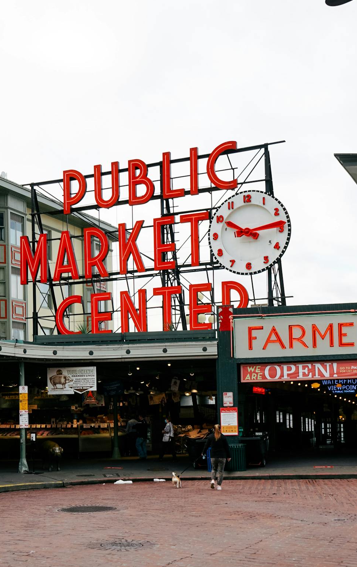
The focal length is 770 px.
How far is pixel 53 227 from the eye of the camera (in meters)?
50.8

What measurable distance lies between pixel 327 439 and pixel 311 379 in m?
15.2

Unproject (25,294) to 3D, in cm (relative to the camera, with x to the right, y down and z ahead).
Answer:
(-891, 67, 4478)

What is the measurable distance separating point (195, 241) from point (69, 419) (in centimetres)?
938

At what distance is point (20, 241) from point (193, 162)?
8.86m

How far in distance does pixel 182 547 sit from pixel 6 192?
35414 millimetres

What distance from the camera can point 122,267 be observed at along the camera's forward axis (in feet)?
112

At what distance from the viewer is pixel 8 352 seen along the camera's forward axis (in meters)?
25.0

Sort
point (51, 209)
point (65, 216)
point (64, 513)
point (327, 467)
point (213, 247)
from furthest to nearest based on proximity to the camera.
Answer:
point (51, 209)
point (65, 216)
point (213, 247)
point (327, 467)
point (64, 513)

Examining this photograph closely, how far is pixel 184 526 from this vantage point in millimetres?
14468

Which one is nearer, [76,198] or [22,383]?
[22,383]

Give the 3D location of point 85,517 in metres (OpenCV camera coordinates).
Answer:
(-1.93, 4.88, 15.77)

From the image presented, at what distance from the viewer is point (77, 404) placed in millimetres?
32492

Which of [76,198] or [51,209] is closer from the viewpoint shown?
[76,198]

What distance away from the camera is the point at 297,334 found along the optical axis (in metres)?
27.5

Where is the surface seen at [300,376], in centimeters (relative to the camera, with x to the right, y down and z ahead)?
(434, 329, 2738)

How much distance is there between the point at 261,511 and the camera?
54.4 ft

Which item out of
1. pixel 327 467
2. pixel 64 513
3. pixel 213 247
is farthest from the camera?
pixel 213 247

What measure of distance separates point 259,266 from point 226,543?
20.1 metres

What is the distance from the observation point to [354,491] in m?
20.6

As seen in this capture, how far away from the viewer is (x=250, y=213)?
1280 inches

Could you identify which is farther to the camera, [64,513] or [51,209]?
[51,209]

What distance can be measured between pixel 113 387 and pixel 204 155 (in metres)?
11.2
